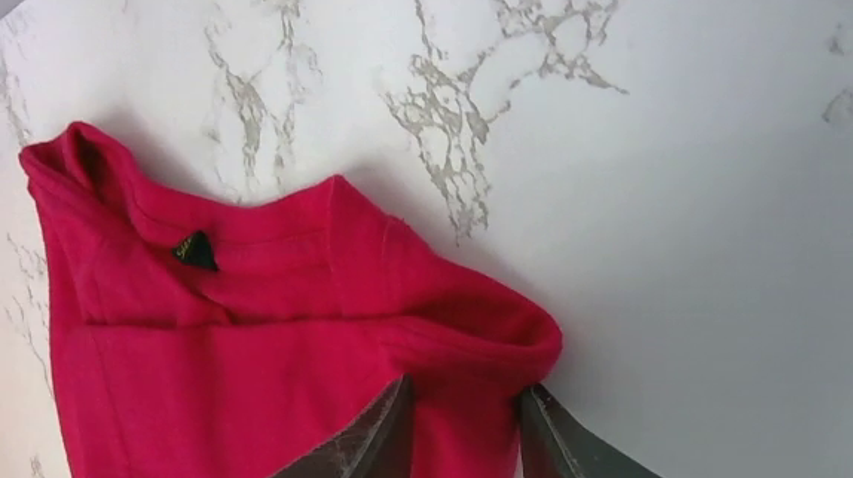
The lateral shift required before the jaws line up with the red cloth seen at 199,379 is 9.8 centimeters left.
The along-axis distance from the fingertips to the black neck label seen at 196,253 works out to 7.1 centimeters.
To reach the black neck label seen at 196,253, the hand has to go left.
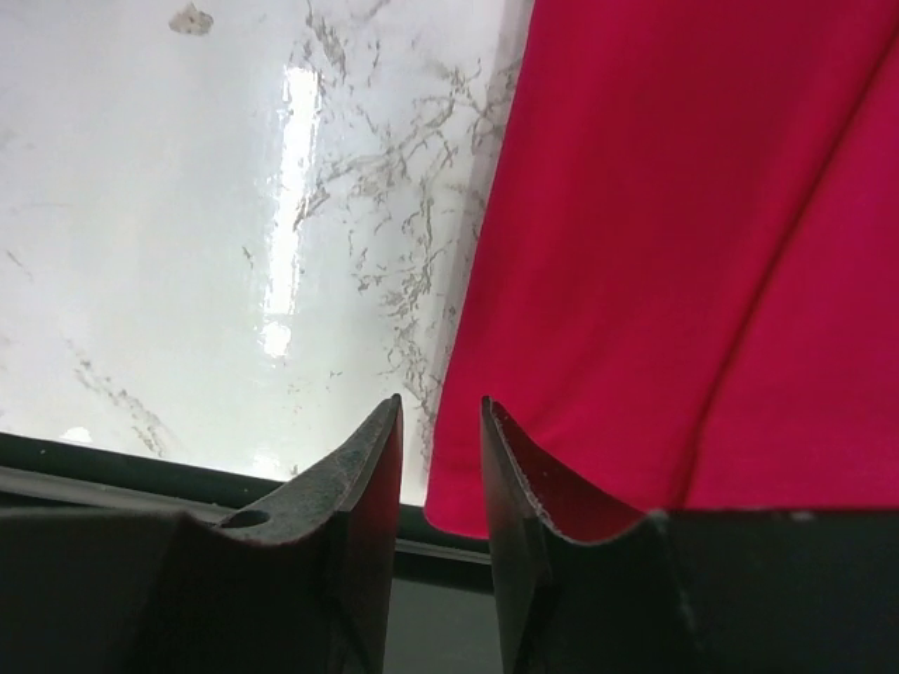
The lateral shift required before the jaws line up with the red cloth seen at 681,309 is 7.4 centimeters right.
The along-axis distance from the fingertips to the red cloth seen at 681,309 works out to 3.4 centimeters.
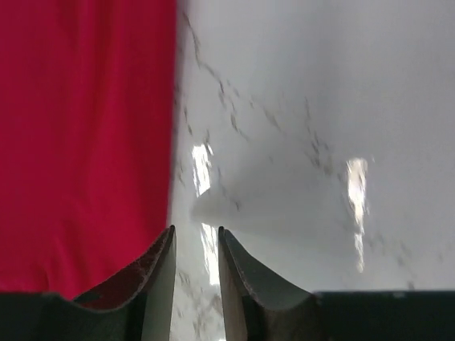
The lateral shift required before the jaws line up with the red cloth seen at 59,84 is 7.0 centimeters left.
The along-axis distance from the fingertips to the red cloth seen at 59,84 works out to 6.6 centimeters.
